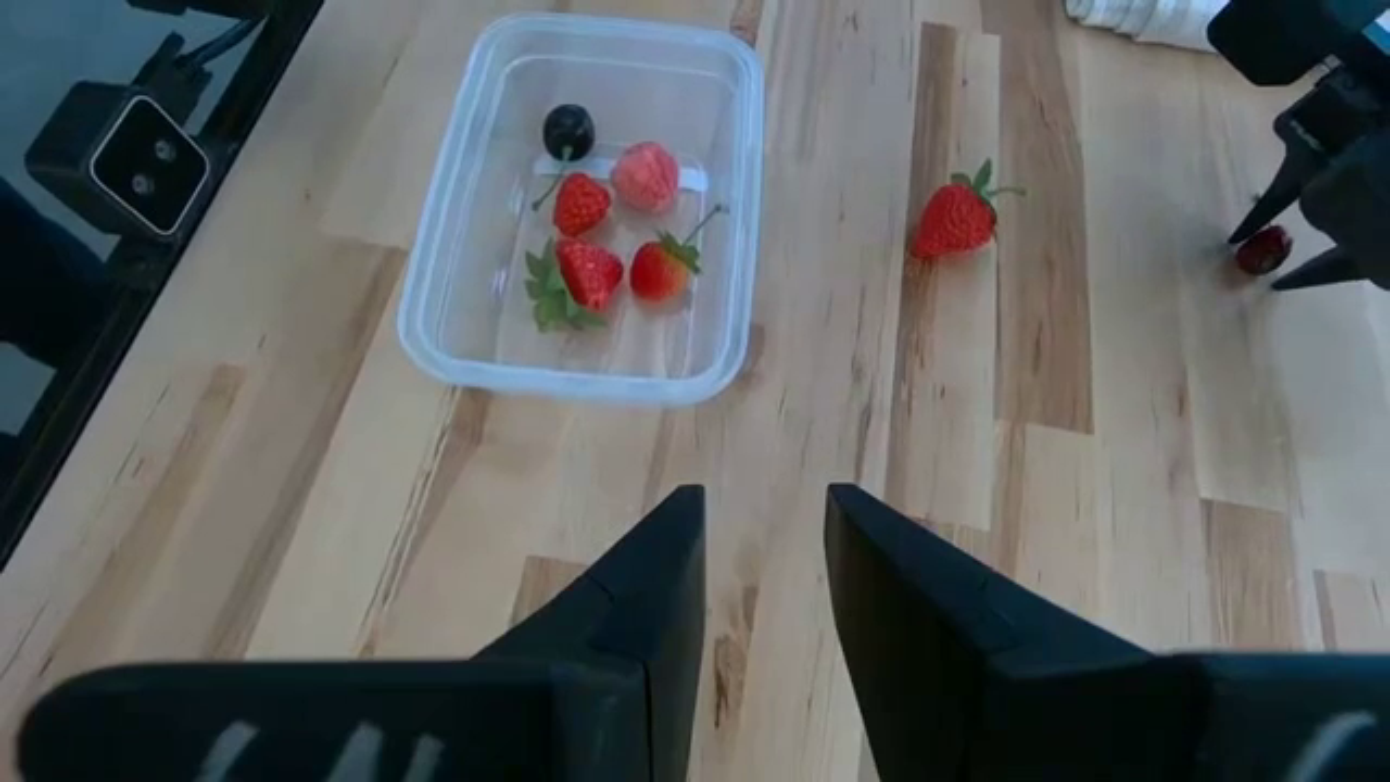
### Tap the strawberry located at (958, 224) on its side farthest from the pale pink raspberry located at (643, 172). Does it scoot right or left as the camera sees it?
left

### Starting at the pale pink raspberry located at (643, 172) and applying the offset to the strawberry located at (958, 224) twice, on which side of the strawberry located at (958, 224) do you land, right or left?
right

